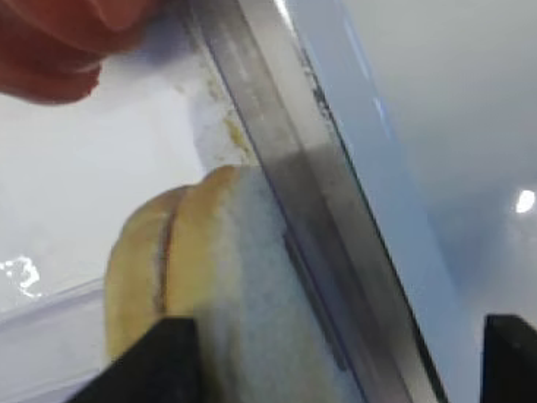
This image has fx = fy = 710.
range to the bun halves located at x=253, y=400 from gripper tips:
2 centimetres
